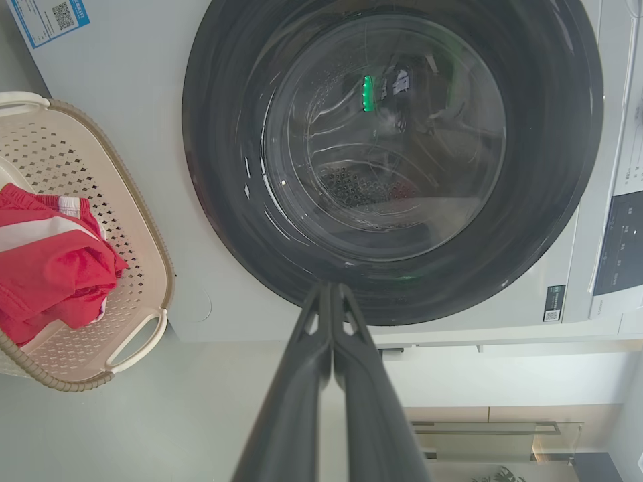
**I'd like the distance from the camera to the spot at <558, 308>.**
About 486 millimeters.

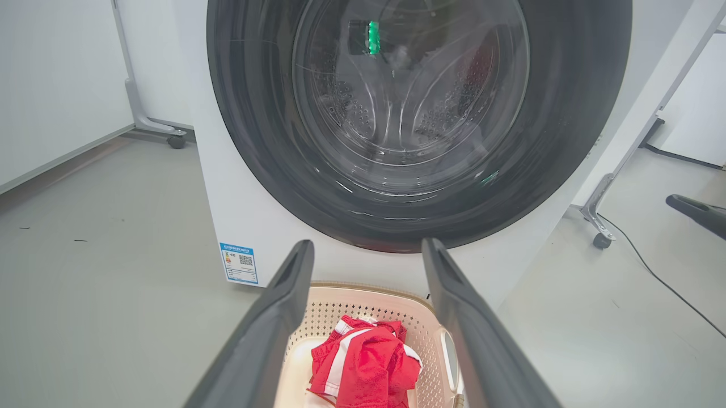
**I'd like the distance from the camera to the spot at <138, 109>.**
About 942 millimeters.

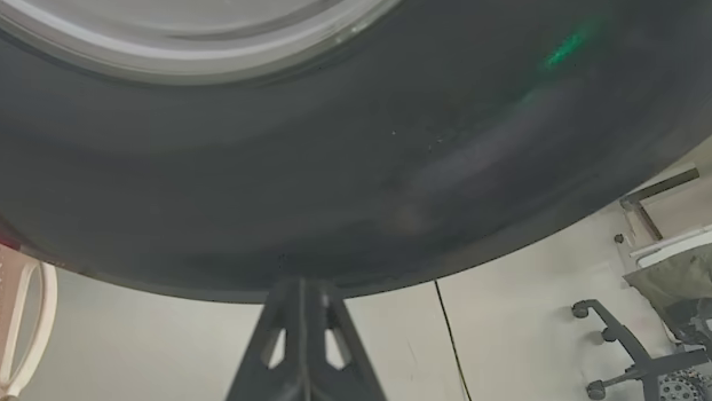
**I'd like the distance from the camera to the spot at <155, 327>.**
About 660 millimeters.

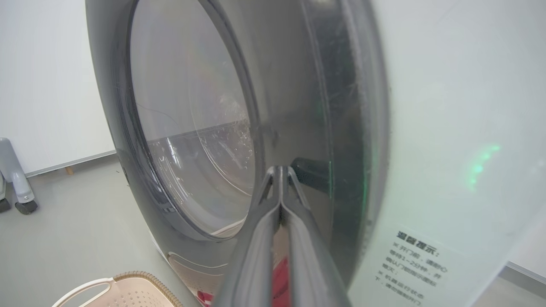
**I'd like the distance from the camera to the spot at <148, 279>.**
About 394 millimeters.

